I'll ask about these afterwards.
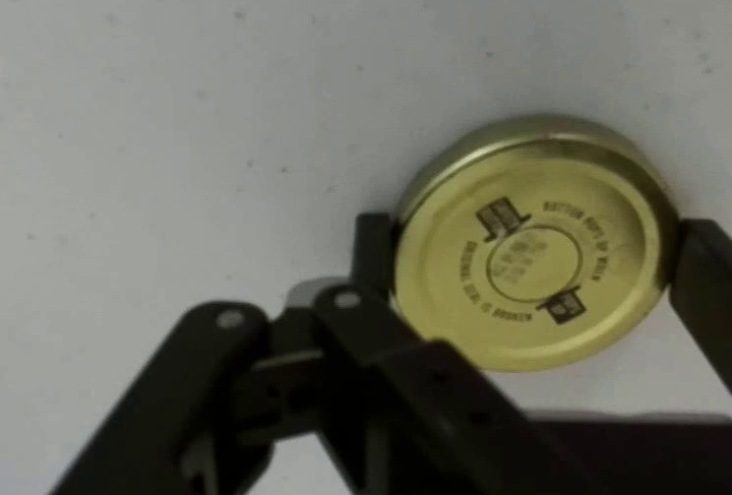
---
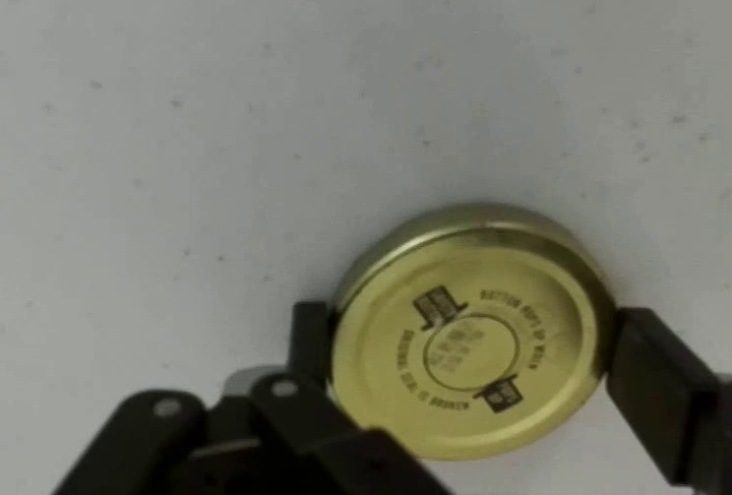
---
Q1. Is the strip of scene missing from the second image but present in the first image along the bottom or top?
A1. Bottom.

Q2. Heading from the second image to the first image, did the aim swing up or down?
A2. Down.

